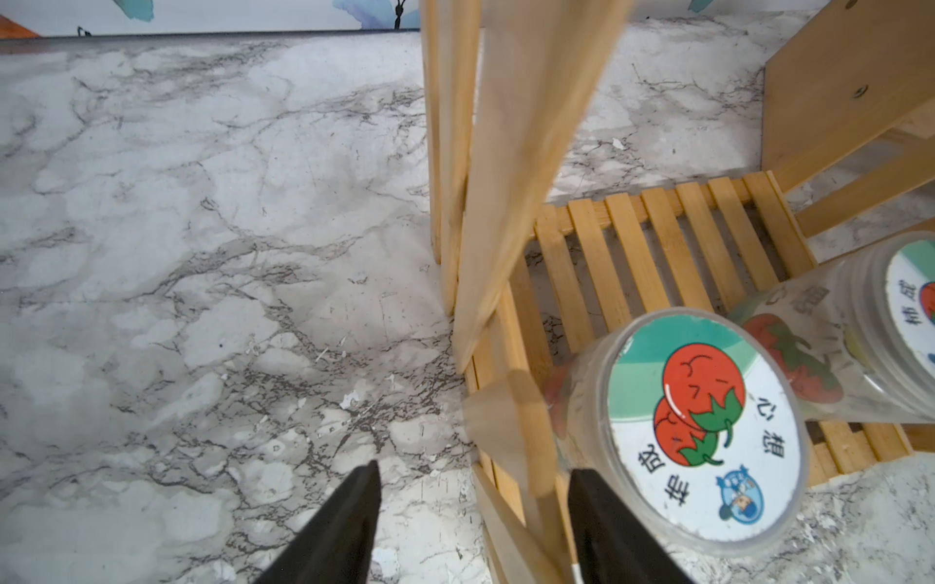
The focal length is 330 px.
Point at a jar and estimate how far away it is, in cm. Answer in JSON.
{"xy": [842, 323], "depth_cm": 15.7}
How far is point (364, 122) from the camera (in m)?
0.277
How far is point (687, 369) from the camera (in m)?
0.128
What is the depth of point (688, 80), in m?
0.327
